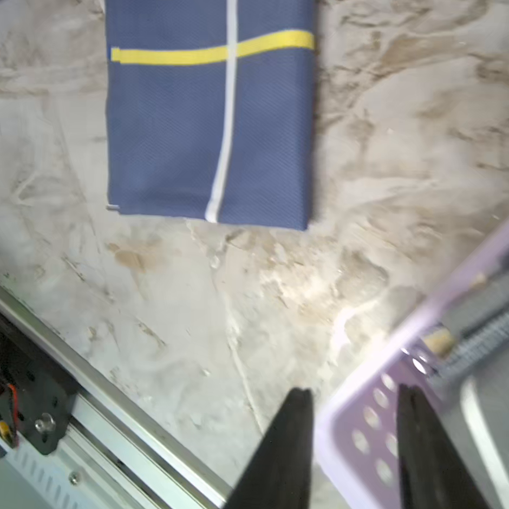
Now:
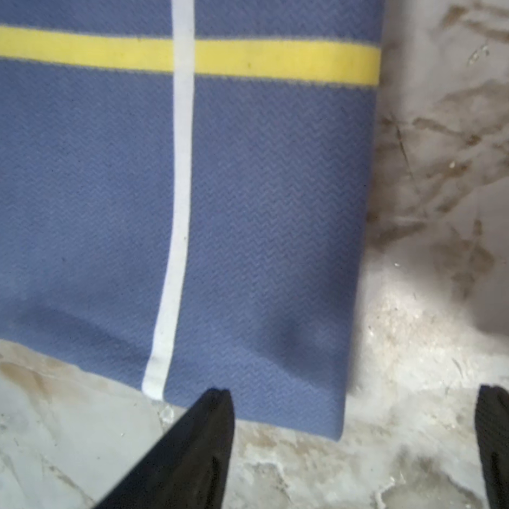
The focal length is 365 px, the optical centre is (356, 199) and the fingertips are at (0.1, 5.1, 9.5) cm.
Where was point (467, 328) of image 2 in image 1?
[367, 166]
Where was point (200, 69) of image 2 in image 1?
[239, 55]
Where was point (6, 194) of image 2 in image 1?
[144, 129]
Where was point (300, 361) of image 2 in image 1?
[286, 182]
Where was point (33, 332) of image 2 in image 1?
[149, 203]
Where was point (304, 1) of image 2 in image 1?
[281, 17]
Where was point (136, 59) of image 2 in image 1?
[209, 57]
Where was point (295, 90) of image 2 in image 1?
[279, 54]
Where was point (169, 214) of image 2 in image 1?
[223, 123]
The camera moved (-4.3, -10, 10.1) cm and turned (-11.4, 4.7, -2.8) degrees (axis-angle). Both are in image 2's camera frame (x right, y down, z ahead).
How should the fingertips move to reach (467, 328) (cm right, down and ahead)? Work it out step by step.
Match in image 1: (367, 166)
Lens distortion: small
Without the rotation = (367, 166) rotated by (11.4, -4.7, 2.8) degrees = (340, 90)
Parallax in y = 90 - 328 = -238 px
Pixels from centre = 90 - 199 = -109 px
Depth = (focal length * move down - pixels from centre * move ahead) / parallax = (365 * (-10) - (-109) * 10.1) / (-238) = (-3650 - (-1100.9)) / (-238) = -2549.1 / (-238) = 10.7 cm
Right of the camera: about 3.2 cm
Down from the camera: about 3.5 cm
From the fingertips = (right, down, depth) - fingertips = (3.2, 3.5, 10.7) - (0.1, 5.1, 9.5) = (3.1, -1.6, 1.2) cm
Would the fingertips close on that exact spot? no
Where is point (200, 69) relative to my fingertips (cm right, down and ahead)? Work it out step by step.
Match in image 1: (239, 55)
Lens distortion: small, but non-square pixels can throw off triangulation
Estimated depth: about 9.9 cm
Right of the camera: about -4.3 cm
Down from the camera: about -3.3 cm
From the fingertips = (right, down, depth) - fingertips = (-4.3, -3.3, 9.9) - (0.1, 5.1, 9.5) = (-4.4, -8.4, 0.4) cm
Would the fingertips close on that exact spot? no
